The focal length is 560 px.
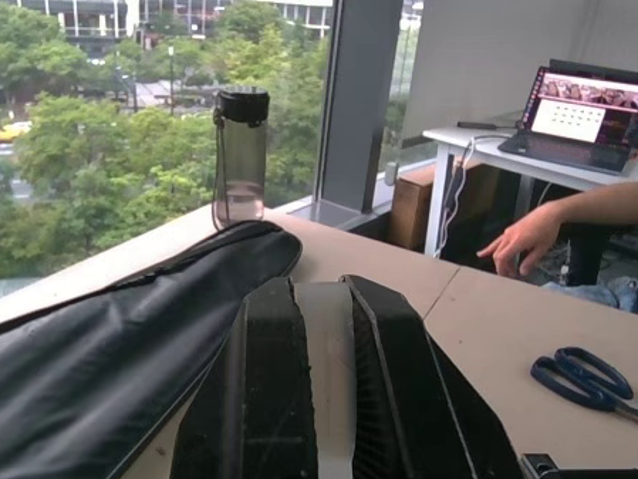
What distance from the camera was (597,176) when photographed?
4.140 feet

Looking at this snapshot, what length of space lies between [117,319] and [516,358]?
1.167 feet

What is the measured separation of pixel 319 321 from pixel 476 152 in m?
1.398

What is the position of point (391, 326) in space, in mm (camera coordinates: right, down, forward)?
(10, 12, 78)

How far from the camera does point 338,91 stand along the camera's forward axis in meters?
1.483

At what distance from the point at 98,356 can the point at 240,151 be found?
13.16 inches

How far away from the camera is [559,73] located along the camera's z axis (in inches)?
58.86

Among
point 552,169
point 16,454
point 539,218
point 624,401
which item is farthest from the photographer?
point 552,169

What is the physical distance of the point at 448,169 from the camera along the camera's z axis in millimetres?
1490

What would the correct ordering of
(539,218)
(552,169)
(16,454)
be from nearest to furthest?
(16,454), (539,218), (552,169)

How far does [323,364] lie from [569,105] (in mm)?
1578

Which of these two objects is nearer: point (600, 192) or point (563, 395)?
point (563, 395)

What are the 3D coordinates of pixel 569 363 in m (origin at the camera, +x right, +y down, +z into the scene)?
(0.212, 0.106, 0.504)

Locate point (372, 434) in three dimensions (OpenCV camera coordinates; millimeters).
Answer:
(6, 23, 68)

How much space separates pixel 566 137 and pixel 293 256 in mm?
1154

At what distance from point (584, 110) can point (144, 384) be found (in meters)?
1.409

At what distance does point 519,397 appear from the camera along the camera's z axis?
19.04 inches

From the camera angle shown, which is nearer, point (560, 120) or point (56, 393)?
point (56, 393)

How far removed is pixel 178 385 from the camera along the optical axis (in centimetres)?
36.9

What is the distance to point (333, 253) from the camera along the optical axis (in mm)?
705

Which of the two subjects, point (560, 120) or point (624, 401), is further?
point (560, 120)

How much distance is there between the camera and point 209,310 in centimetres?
45.0

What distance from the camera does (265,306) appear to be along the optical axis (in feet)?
0.273
